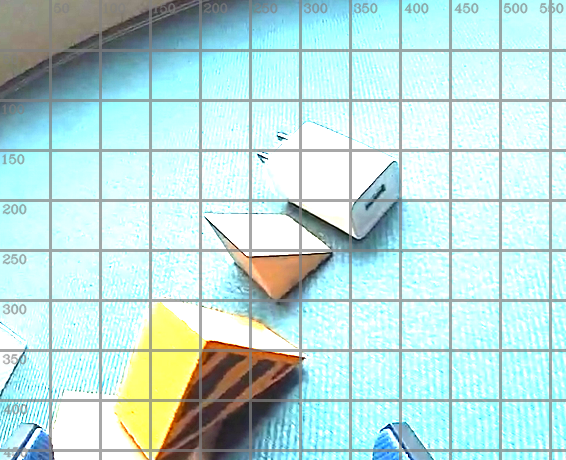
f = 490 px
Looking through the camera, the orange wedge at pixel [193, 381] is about 12 cm away.
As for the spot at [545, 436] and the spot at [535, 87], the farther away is the spot at [535, 87].
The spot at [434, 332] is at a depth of 14 cm.
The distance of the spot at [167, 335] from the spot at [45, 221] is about 17 cm.
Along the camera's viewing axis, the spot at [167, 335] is 13 cm out.
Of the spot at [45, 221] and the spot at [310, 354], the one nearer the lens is the spot at [310, 354].
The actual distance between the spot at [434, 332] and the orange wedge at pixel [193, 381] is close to 8 cm.
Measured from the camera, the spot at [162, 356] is 13 cm away.
